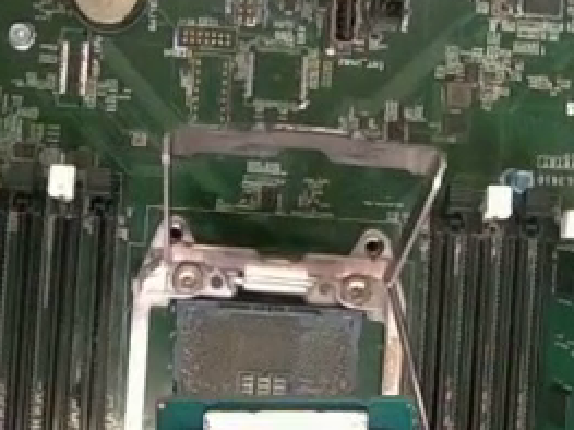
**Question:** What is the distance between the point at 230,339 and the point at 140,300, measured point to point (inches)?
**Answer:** 1.1

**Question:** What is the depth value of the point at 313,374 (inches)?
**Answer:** 9.6

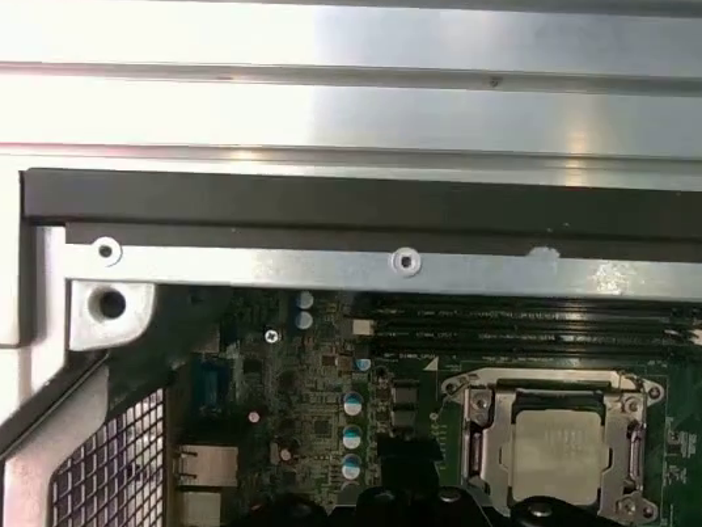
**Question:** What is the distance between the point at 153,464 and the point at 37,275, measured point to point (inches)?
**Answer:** 5.2

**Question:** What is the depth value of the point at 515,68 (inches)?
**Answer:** 10.2

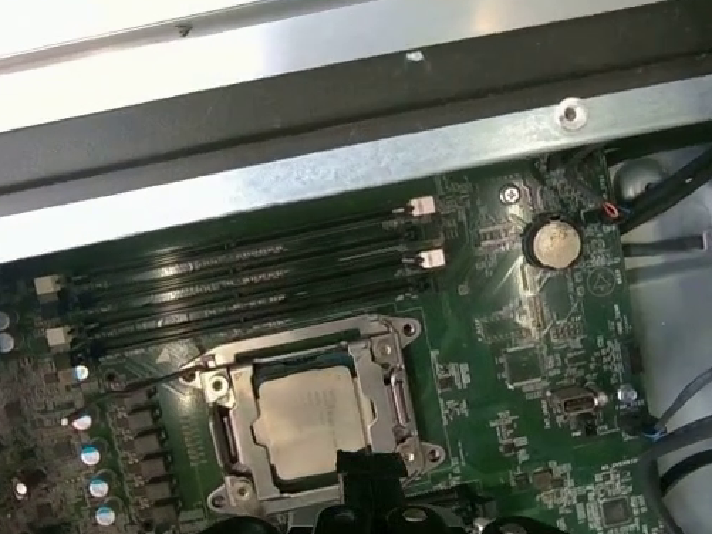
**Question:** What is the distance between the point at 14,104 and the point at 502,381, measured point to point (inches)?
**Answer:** 9.9

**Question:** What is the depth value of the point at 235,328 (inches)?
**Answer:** 9.3

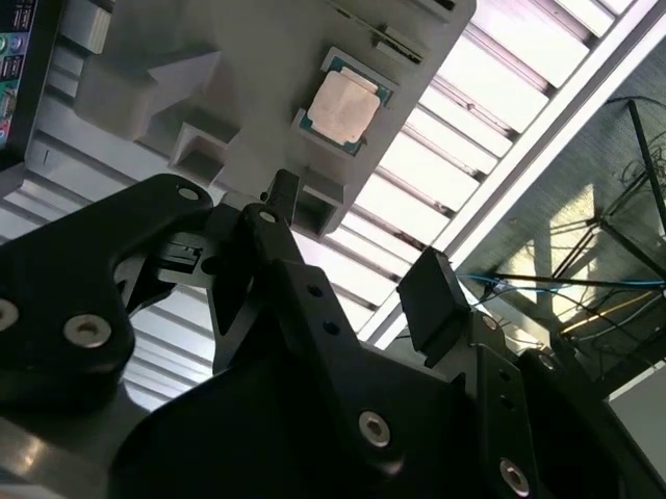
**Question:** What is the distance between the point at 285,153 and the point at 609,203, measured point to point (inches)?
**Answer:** 49.4

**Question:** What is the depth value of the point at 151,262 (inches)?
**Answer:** 3.8

